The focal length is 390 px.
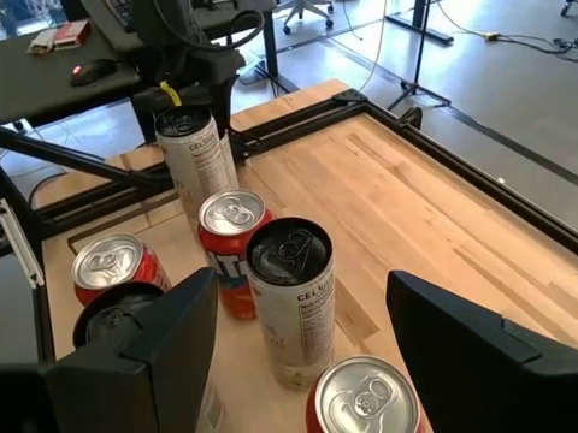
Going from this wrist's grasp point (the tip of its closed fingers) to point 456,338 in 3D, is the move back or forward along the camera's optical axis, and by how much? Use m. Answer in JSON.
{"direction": "back", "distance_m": 0.035}

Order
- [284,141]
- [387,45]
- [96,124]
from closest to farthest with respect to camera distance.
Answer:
[284,141] < [96,124] < [387,45]

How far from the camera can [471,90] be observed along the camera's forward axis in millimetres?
2684

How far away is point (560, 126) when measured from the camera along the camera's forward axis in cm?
231.6

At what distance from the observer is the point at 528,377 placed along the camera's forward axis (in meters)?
0.058

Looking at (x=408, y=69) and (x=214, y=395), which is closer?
(x=214, y=395)

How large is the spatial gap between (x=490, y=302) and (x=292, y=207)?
1.137 feet

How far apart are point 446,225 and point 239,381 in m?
0.451

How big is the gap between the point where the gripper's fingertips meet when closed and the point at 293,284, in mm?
121

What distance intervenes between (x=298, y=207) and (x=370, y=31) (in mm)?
3283

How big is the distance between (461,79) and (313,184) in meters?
2.519

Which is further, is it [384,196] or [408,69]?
[408,69]

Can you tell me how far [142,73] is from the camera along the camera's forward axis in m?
1.036

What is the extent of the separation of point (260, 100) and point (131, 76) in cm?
178.7

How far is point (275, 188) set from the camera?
753 mm

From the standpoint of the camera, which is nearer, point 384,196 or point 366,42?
point 384,196

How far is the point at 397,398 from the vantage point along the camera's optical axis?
0.682 feet

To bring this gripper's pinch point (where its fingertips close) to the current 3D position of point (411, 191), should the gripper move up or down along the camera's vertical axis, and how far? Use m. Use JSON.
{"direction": "up", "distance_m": 0.063}

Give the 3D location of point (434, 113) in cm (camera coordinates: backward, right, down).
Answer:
(-251.8, 92.4, -65.7)

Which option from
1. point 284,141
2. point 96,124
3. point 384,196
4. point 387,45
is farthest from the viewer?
point 387,45

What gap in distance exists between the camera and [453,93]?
267.8 cm

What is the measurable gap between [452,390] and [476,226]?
2.061 feet

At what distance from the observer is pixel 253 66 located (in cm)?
311.0

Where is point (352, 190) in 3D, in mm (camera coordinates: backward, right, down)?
(-730, 117, -48)

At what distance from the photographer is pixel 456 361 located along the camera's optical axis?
7.5cm

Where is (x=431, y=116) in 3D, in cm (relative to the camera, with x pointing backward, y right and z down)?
(-249.8, 90.1, -63.7)

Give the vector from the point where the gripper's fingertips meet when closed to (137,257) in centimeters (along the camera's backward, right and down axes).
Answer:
(-18.6, -12.3, 1.3)
